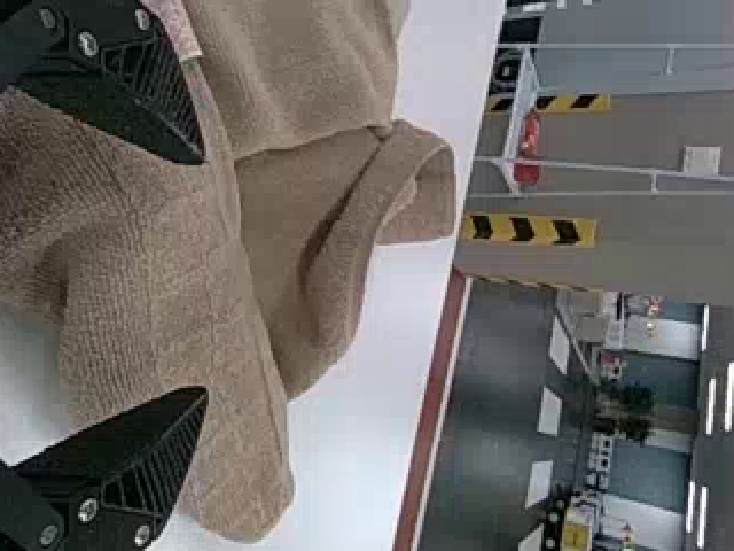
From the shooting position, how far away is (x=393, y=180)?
0.27 metres

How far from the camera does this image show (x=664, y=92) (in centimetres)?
212.2

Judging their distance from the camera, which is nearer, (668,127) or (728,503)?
(668,127)

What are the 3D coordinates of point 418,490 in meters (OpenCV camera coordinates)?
(0.300, 1.231, 2.838)

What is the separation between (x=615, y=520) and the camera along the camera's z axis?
12469 mm

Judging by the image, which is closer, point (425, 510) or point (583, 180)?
point (583, 180)

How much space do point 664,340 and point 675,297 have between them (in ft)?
37.29

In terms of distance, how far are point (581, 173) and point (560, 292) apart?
5.00 m

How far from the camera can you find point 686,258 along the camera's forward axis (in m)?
2.01

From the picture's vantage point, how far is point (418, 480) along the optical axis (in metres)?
2.82

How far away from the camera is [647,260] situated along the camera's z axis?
212.3cm

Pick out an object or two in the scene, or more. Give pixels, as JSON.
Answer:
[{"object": "towel", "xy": [168, 276]}]

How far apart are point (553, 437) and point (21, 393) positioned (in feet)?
27.31

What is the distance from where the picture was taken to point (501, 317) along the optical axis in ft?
13.43

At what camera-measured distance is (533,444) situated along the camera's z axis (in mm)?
5975

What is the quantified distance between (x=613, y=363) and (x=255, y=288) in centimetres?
1467.9

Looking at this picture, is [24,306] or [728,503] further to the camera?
[728,503]

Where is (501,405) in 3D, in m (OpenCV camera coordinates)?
(1.199, 1.154, 4.364)
